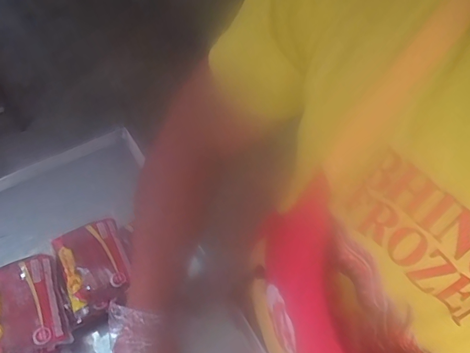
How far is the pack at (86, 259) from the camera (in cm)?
59.8
